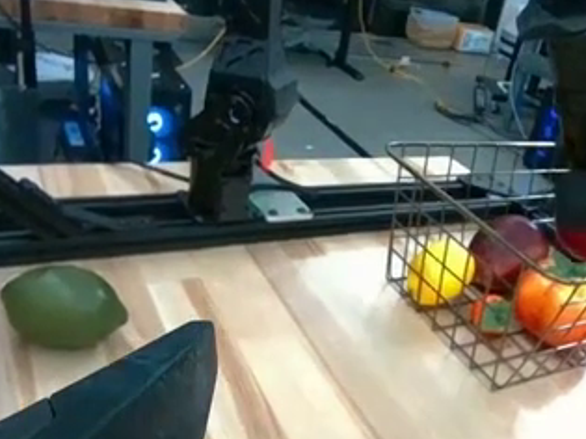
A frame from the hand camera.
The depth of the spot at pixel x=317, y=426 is 0.38 m.
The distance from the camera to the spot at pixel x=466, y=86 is 4.44 m.
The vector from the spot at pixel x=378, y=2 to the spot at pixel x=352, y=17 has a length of 0.29 m.
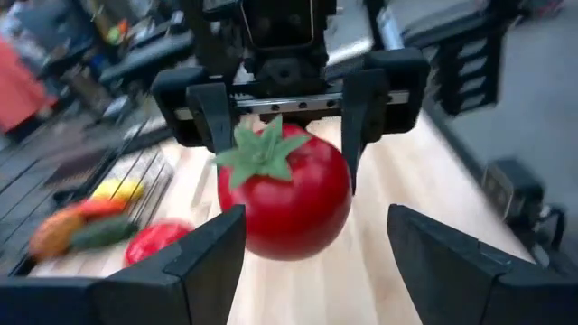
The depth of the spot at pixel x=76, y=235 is 0.49 m.
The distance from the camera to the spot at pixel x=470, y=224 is 0.30 m.
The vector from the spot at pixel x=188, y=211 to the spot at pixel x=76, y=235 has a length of 0.20 m.
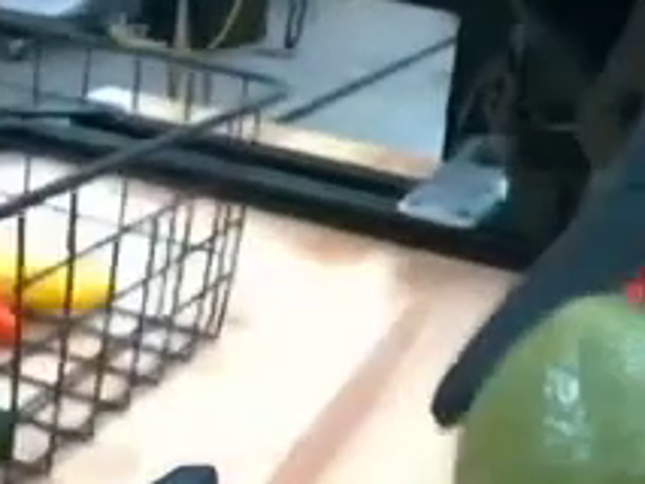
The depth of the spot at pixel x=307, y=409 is 0.43 m.
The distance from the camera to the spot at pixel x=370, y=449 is 0.41 m.
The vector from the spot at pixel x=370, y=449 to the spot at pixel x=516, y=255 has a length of 0.22 m.
